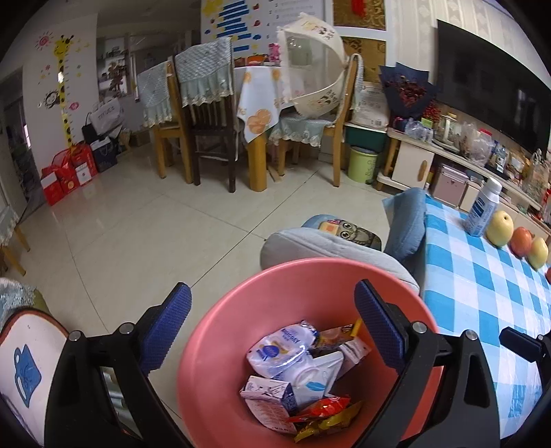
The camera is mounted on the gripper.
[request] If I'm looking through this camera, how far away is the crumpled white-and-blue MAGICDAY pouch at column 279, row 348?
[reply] 0.229 m
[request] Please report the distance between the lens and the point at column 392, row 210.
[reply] 0.514 m
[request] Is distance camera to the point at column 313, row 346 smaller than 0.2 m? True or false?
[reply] false
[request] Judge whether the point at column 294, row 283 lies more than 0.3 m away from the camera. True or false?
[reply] false
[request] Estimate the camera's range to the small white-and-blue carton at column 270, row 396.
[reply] 0.180 m
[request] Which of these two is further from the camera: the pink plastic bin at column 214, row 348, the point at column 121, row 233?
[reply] the point at column 121, row 233
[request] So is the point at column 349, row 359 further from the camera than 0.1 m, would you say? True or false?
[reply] true
